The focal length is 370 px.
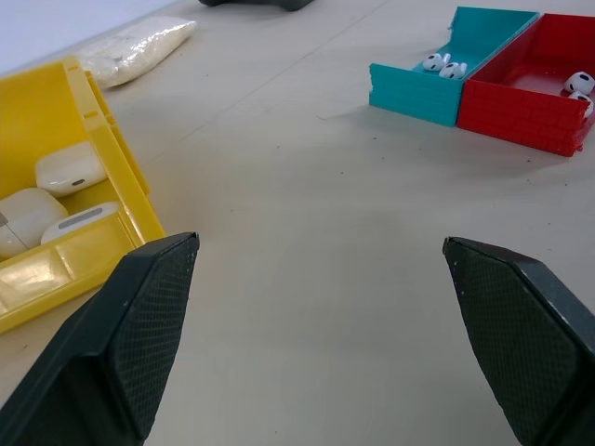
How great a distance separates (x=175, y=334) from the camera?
80mm

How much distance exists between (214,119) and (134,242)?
21.0 centimetres

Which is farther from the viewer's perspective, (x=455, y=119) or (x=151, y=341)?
(x=455, y=119)

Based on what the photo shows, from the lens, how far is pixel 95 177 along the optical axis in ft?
0.889

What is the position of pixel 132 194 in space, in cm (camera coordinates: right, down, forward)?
(-8.5, -1.6, 18.9)

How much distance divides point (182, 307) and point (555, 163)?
248 mm

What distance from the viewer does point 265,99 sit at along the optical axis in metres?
0.379

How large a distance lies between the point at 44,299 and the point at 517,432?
20.4 cm

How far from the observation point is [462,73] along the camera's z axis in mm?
294

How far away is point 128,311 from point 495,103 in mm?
264

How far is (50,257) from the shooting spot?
18.0 cm

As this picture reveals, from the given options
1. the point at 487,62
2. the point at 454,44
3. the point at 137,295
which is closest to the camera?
the point at 137,295

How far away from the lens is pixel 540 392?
64 millimetres

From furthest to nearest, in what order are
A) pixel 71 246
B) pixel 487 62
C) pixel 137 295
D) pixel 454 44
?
1. pixel 454 44
2. pixel 487 62
3. pixel 71 246
4. pixel 137 295

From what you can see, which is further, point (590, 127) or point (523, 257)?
point (590, 127)

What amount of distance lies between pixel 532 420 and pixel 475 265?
1.29 inches

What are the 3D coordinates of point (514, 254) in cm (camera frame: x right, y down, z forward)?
(4.9, 0.6, 8.2)

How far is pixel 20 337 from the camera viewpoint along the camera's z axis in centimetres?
19.5

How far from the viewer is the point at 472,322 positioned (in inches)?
3.36

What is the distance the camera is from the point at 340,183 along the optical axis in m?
0.253

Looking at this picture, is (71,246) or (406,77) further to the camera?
(406,77)

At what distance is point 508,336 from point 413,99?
0.830 ft

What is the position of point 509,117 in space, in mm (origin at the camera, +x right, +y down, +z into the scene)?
(143, -73, 244)
